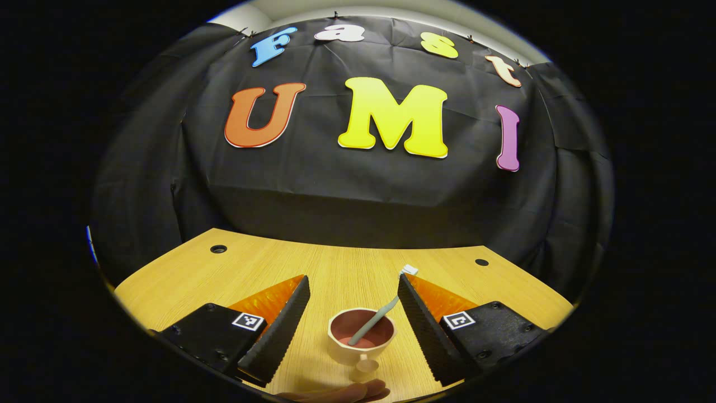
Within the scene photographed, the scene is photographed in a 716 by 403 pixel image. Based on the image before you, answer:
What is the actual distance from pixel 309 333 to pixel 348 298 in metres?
0.120

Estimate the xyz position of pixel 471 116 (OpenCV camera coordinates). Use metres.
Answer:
(0.434, -0.382, 0.484)

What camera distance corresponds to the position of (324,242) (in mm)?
529

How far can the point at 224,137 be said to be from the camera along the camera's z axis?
0.444 metres

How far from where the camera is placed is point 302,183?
1.585ft

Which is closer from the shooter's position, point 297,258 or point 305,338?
point 305,338

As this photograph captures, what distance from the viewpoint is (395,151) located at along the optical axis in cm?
48.8

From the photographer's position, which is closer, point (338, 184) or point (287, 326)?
point (287, 326)

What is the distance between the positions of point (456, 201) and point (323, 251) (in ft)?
1.486

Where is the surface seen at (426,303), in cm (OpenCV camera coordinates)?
(4.5, 7.0, 9.3)

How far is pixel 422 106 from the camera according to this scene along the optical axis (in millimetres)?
470

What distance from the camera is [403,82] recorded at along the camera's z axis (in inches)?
17.92

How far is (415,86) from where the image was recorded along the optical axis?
45.8 cm

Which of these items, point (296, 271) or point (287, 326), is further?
point (296, 271)

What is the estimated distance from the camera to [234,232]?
0.534 m

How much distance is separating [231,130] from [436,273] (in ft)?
2.614

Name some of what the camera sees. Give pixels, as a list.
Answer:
- toothbrush (364, 329)
- wooden desktop (168, 285)

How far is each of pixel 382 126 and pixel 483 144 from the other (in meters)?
0.390
